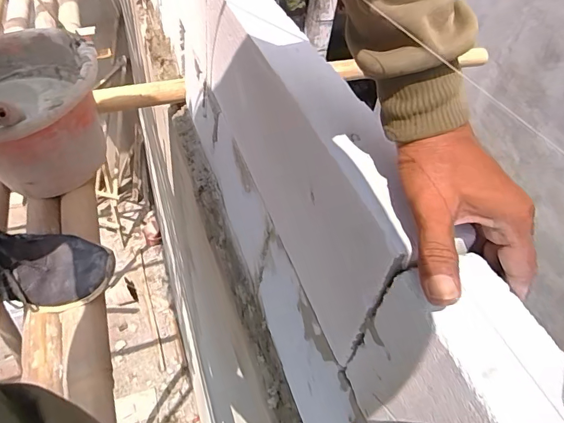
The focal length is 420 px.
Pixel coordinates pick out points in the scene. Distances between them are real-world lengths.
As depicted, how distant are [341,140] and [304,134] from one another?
4.5 centimetres

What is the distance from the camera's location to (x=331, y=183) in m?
0.391

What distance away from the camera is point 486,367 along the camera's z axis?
27.3 centimetres

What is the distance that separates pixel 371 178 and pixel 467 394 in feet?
0.565

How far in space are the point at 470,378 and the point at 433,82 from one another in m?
0.188

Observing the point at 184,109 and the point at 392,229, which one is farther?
the point at 184,109

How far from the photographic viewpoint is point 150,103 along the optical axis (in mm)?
1057

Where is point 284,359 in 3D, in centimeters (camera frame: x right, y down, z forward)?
(0.2, 21.9, 64.2)

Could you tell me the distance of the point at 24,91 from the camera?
2.376 feet

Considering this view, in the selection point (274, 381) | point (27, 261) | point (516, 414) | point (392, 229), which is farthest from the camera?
point (274, 381)

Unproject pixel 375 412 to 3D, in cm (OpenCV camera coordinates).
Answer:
(8.5, 18.3, 40.2)

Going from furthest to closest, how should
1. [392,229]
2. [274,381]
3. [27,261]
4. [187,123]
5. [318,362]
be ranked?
[187,123] → [274,381] → [27,261] → [318,362] → [392,229]

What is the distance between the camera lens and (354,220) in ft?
1.205

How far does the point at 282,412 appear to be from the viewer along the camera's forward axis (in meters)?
0.652

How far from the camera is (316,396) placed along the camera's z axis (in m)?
0.543

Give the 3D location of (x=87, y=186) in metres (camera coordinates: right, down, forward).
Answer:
(-0.353, -0.047, 0.740)

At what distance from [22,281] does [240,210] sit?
0.346 metres

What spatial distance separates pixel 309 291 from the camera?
1.649 ft

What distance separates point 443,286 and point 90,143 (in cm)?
61.3

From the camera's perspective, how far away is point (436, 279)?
27.5cm

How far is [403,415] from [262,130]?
1.162ft

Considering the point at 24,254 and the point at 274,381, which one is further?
the point at 274,381

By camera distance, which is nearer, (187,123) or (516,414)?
(516,414)
